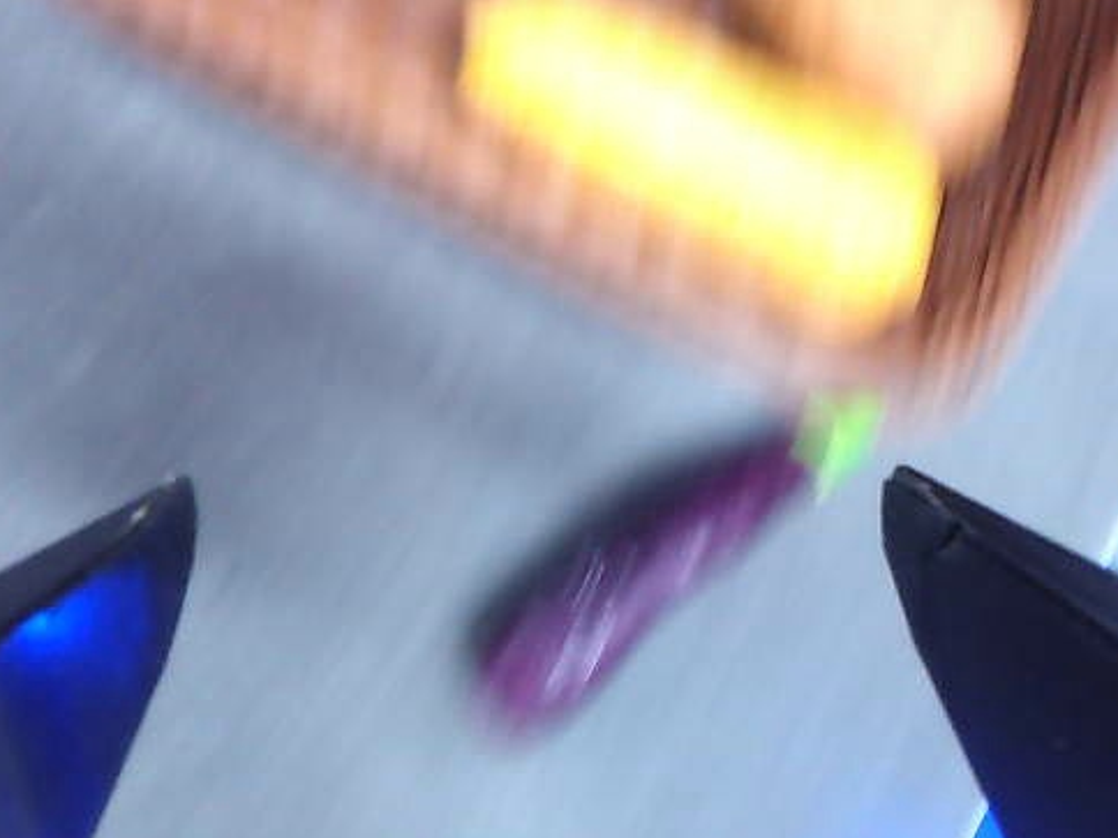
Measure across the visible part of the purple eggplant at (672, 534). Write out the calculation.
Actual size ≈ 13.7 cm
Edges: (491, 696), (781, 438)
Size in pixels = √((781 - 491)² + (696 - 438)²) = 388 px
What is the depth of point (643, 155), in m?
0.311
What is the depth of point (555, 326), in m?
0.407
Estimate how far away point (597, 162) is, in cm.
31.4
